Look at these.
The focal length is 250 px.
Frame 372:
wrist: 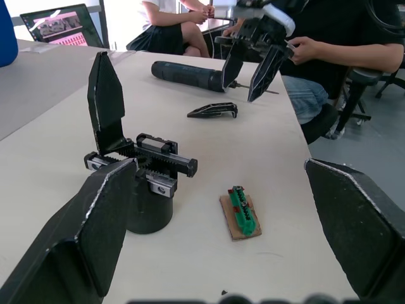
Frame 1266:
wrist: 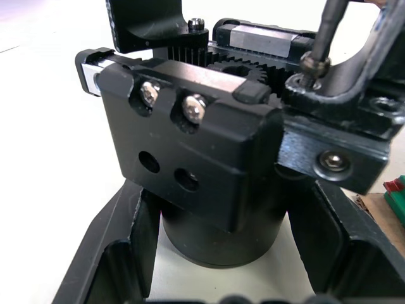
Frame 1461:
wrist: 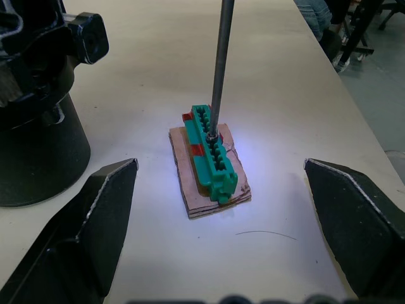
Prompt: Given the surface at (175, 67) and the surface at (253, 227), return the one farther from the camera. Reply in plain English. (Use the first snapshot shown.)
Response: Of the surface at (175, 67) and the surface at (253, 227), the more distant from the viewpoint is the surface at (175, 67).

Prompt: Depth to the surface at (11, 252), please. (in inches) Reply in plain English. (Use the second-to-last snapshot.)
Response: Along the camera's viewing axis, the surface at (11, 252) is 3.5 inches out.

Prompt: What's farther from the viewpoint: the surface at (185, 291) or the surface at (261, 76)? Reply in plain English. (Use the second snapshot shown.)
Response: Of the two, the surface at (185, 291) and the surface at (261, 76), the farther is the surface at (185, 291).

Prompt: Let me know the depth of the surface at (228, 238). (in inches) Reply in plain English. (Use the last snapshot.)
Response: The surface at (228, 238) sits 3.6 inches from the camera.

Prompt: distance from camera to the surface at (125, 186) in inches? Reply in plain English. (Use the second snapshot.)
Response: Relative to the camera, the surface at (125, 186) sits at a depth of 2.8 inches.

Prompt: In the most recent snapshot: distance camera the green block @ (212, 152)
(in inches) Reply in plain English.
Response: The distance from the camera to the green block @ (212, 152) is 4.1 inches.

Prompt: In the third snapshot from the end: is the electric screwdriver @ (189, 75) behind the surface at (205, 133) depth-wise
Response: Yes.

